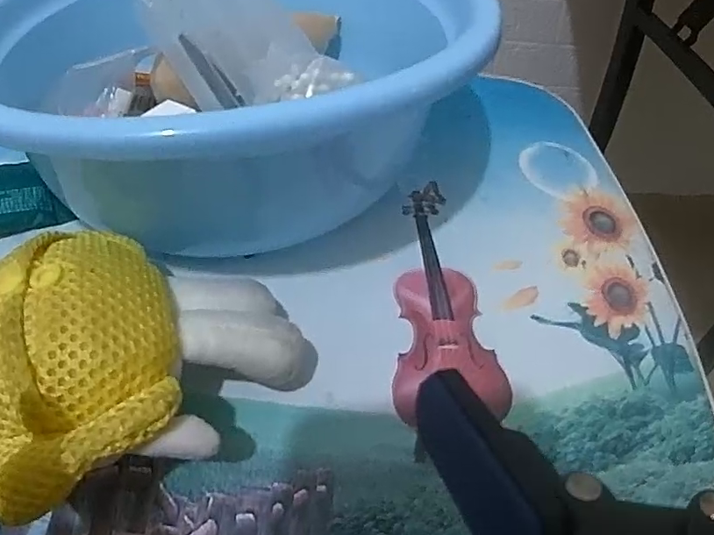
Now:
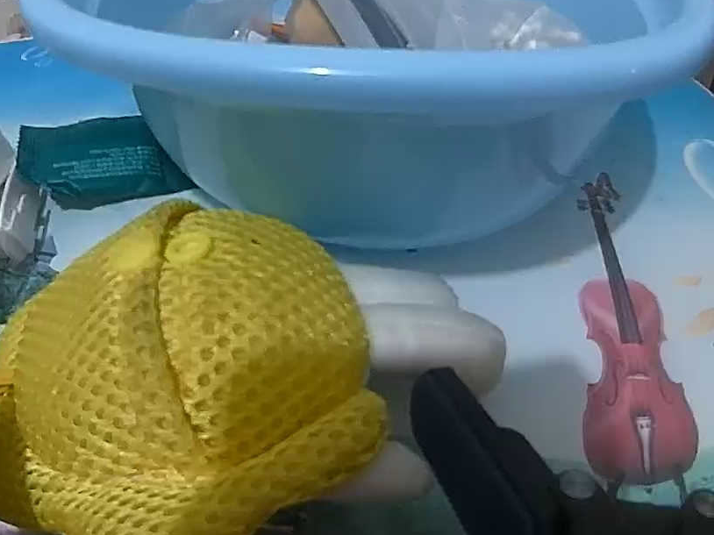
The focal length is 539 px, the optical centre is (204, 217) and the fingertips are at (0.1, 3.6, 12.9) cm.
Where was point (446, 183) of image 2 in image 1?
[266, 201]
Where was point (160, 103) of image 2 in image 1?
[39, 157]
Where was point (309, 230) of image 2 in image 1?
[152, 250]
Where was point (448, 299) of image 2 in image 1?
[261, 301]
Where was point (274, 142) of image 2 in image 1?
[128, 182]
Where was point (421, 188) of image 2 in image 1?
[245, 206]
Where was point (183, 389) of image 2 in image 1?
[38, 378]
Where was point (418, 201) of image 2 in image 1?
[244, 217]
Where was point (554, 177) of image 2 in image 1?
[365, 184]
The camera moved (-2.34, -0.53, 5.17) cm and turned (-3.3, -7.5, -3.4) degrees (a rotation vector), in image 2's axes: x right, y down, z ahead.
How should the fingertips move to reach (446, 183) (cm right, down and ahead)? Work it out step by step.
Same point in image 1: (266, 201)
Lens distortion: too large to triangulate
Depth ≈ 13.0 cm
Right of the camera ≈ 6.3 cm
Down from the camera ≈ -0.9 cm
Offset = (right, down, depth) - fingertips = (6.3, -0.9, 13.0) - (0.1, 3.6, 12.9) = (6.2, -4.5, 0.1) cm
Would closing now pinch that exact spot? no
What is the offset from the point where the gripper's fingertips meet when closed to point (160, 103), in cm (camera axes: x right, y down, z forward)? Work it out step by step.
Same point in image 1: (39, 157)
Lens distortion: too large to triangulate
Depth ≈ 15.0 cm
Right of the camera = (x - centre x) · depth / focal length = (160 - 204) · 15.0 / 539 = -1.2 cm
Down from the camera = (y - centre y) · depth / focal length = (103 - 217) · 15.0 / 539 = -3.2 cm
Offset = (right, down, depth) - fingertips = (-1.2, -3.2, 15.0) - (0.1, 3.6, 12.9) = (-1.3, -6.8, 2.1) cm
Would closing now pinch that exact spot? no
